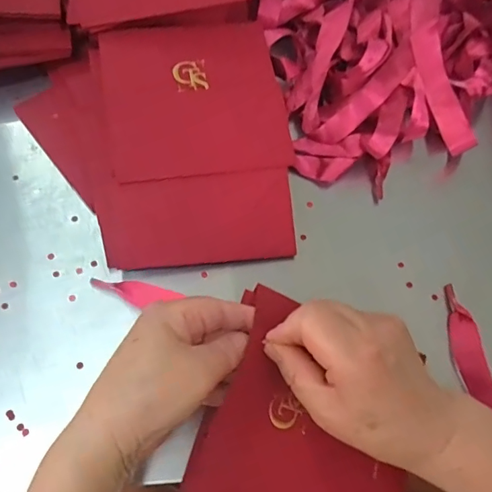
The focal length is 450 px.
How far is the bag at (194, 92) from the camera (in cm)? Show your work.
Edge pixels: (105, 113), (282, 96)
Actual size ≈ 14.5 cm
Apparent size = √((282 - 105)² + (113 - 96)²) = 178 px
Distance = focal length · actual size / apparent size = 450 · 14.5 / 178 = 36.7 cm
